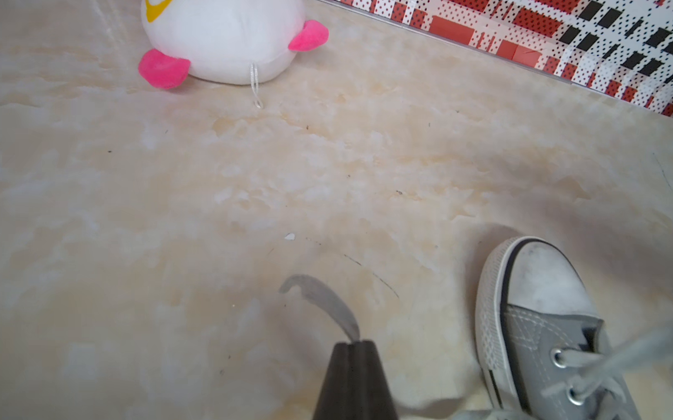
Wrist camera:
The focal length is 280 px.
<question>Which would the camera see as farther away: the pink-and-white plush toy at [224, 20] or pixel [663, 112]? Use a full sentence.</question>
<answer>When the pink-and-white plush toy at [224, 20] and pixel [663, 112] are compared by camera distance, the farther is pixel [663, 112].</answer>
